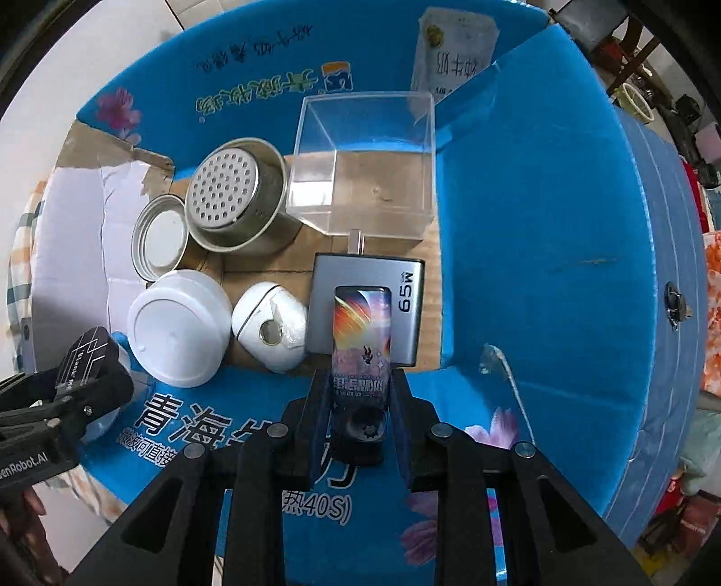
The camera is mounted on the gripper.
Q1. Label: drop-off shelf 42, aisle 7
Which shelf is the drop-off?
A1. Shelf 42

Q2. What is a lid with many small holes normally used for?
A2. Shaking out or straining contents

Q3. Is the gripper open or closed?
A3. Partly open, around a small object

Q4. Could you work out the distance between the point at column 235, row 387 and the blue cardboard box @ column 518, row 226? No need to be exact. Say it as you would aloud.
A4. Eighteen centimetres.

Q5. What's the depth of the blue cardboard box @ column 518, row 226 in this frame? No need to be exact. Say it as you would aloud.
A5. Eleven centimetres.

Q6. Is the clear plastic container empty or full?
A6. Empty

